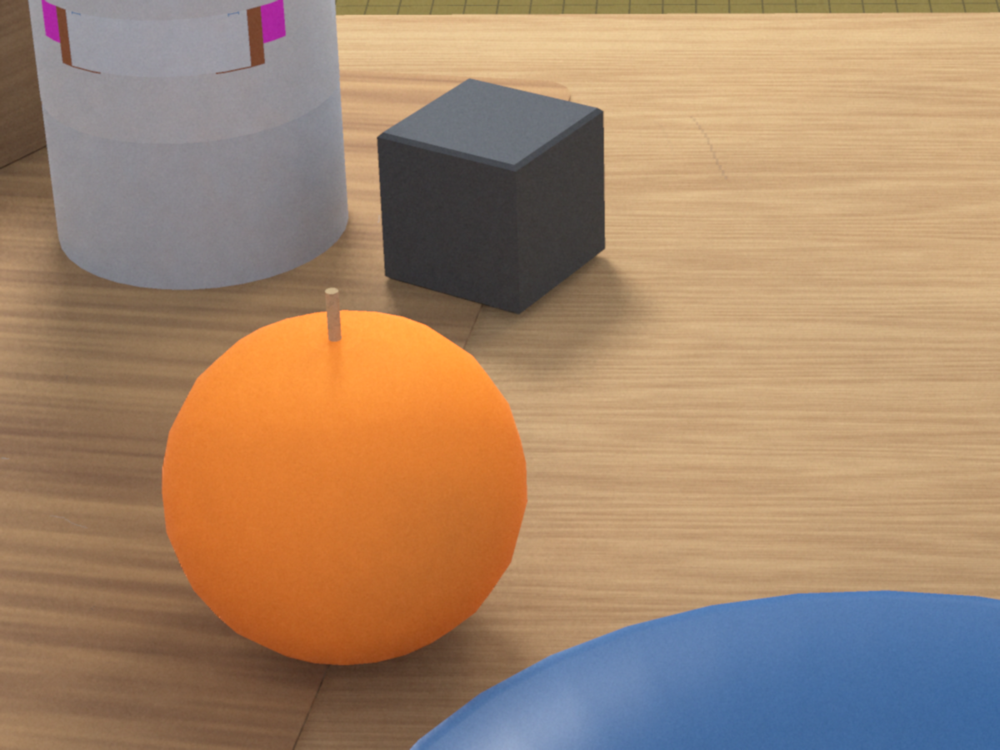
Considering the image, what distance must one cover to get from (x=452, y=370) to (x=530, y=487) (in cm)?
8.3

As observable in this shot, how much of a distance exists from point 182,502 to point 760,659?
4.41 inches

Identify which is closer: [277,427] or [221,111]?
[277,427]

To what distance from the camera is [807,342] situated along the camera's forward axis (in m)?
0.628

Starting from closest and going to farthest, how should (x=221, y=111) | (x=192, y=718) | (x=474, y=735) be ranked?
(x=474, y=735), (x=192, y=718), (x=221, y=111)

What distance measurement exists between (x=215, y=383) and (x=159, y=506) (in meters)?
0.081

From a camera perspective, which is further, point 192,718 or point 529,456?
point 529,456

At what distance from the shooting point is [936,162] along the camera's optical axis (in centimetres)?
71.3

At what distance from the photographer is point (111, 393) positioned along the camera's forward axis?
0.614m

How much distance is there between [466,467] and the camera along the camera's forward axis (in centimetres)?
48.8

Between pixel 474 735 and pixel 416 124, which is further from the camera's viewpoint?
pixel 416 124

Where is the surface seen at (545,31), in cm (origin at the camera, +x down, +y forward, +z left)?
(-10.5, 80.3, -1.4)

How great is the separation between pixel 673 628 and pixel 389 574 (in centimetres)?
5.4

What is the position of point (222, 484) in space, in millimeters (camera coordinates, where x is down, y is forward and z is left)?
(20, 485, 51)

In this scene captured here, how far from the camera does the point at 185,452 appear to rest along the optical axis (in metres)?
0.495

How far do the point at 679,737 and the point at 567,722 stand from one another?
0.021 metres

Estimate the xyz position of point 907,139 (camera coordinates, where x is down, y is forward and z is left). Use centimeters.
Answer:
(-6.5, 72.7, -11.3)

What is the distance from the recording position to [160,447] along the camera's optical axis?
59.2 cm

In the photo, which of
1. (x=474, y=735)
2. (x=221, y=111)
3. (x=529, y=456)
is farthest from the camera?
(x=221, y=111)

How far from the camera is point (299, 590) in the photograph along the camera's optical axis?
1.589 ft

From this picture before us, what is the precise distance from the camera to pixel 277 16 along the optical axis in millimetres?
634

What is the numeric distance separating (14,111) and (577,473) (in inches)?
8.93

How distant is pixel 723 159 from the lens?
2.358ft
